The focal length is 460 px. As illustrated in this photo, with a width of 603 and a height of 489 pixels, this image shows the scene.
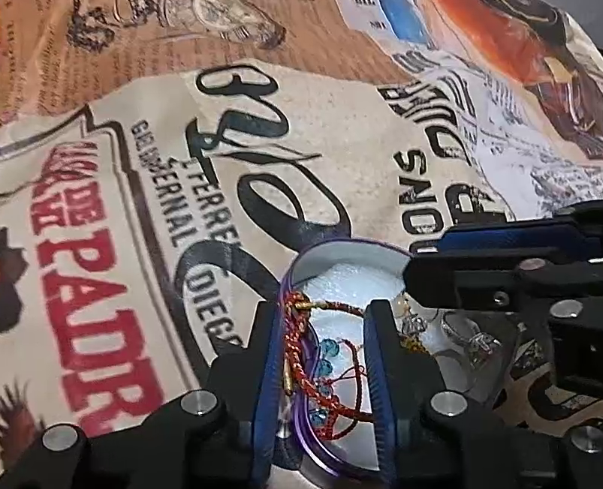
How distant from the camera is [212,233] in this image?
0.697ft

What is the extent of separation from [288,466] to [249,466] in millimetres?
96

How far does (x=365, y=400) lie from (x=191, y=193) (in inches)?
4.96

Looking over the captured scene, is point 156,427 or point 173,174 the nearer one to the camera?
point 156,427

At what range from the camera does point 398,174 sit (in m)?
0.249

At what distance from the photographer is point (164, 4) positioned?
1.264 ft

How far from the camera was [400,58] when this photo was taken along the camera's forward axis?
408 mm

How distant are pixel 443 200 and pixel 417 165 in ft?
0.084

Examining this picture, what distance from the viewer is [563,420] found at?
0.523 feet

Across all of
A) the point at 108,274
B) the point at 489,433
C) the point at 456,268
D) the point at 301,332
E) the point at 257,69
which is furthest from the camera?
the point at 257,69

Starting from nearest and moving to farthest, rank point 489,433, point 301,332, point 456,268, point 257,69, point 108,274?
point 489,433, point 456,268, point 301,332, point 108,274, point 257,69

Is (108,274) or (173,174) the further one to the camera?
(173,174)

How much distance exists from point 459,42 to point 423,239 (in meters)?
0.400

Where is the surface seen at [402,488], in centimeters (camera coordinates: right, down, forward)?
(1.6, 4.1, 6.8)

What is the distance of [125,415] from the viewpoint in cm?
15.0

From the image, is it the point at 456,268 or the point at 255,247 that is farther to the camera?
the point at 255,247

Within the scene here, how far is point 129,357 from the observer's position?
16.9cm

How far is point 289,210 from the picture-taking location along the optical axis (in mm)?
229

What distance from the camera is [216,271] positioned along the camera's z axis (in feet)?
0.676

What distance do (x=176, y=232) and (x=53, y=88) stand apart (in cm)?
22.8

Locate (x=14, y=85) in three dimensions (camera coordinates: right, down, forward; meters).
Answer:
(-0.244, -0.127, 0.317)

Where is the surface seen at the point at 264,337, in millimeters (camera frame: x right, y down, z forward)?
(-9, 22, 108)

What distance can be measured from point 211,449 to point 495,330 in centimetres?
14.3
